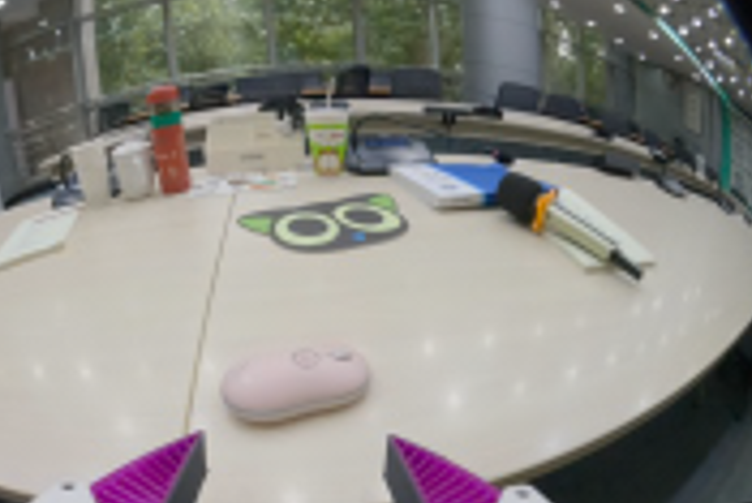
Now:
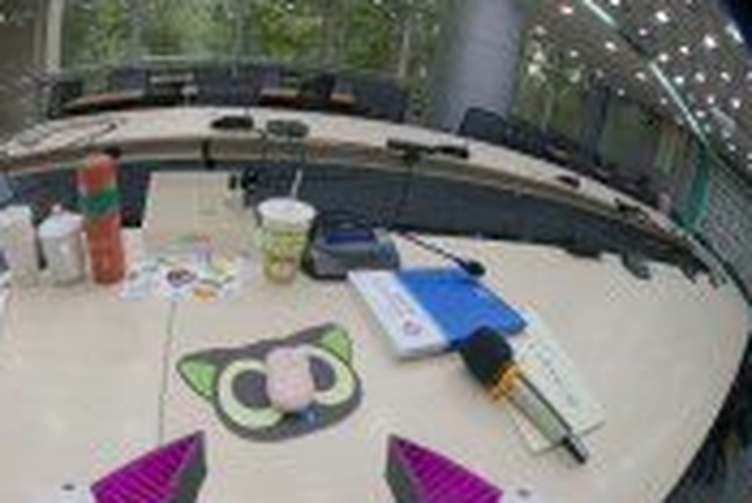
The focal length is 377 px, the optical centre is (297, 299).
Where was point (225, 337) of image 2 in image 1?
[281, 203]
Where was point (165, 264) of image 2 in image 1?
[226, 178]
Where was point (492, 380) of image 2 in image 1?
[530, 214]
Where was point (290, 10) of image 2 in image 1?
[319, 21]
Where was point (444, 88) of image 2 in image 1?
[476, 69]
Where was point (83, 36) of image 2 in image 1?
[120, 68]
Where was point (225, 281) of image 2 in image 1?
[280, 179]
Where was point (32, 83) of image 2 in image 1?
[77, 109]
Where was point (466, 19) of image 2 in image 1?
out of view
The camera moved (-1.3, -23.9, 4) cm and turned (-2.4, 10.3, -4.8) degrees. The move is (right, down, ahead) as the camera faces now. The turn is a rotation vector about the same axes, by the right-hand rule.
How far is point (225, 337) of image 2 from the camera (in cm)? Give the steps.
Same point in image 1: (281, 203)
Lens distortion: small
With the camera's turn undone = (281, 203) rotated by (2.4, -10.3, 4.8) degrees = (220, 180)
Shift in y = 180 - 337 = -157 px
Pixels from centre = 180 - 299 = -119 px
Depth = (focal length * move down - pixels from centre * move ahead) / shift = (377 * (-23.9) - (-119) * 4) / (-157) = (-9010.3 - (-476)) / (-157) = -8534.3 / (-157) = 54.4 cm
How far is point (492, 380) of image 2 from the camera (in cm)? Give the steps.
Same point in image 1: (530, 214)
Lens distortion: too large to triangulate
Depth ≈ 48.0 cm
